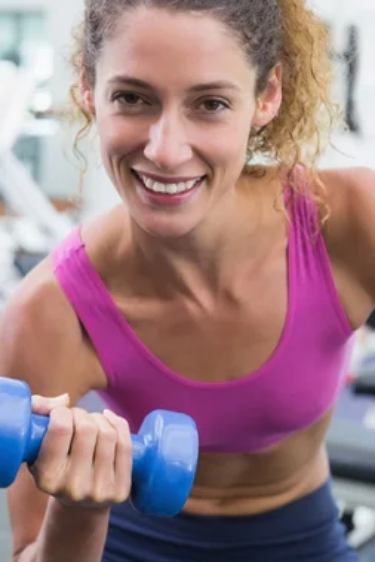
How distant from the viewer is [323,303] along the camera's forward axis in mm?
1114

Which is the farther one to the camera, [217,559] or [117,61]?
[217,559]

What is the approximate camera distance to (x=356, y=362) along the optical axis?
4.13 metres

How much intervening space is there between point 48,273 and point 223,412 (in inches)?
9.3

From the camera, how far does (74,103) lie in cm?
124

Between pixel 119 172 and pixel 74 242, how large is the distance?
171 millimetres

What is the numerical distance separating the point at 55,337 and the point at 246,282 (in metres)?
0.22

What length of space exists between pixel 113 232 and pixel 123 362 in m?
0.15

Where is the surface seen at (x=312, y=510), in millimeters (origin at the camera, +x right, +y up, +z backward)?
(145, -268, -1211)

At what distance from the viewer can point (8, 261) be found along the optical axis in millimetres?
4619

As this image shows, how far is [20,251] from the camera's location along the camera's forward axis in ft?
15.6

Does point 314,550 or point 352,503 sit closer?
point 314,550

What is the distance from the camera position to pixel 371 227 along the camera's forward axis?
1.10 m

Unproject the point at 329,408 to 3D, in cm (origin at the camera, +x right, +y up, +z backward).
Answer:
(16, -15, -119)

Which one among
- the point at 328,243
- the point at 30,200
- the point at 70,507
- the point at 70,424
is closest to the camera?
the point at 70,424

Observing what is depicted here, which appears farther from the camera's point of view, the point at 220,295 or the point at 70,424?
the point at 220,295

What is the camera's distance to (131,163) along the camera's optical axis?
3.24 feet

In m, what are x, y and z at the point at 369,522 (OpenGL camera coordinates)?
(0.41, -0.55, -2.34)

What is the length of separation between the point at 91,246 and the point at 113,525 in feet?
1.10

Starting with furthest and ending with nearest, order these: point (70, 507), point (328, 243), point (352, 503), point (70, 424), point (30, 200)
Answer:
point (30, 200) → point (352, 503) → point (328, 243) → point (70, 507) → point (70, 424)

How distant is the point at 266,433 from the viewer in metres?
1.13

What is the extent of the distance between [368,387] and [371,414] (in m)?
0.10

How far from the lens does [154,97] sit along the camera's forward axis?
0.96 metres
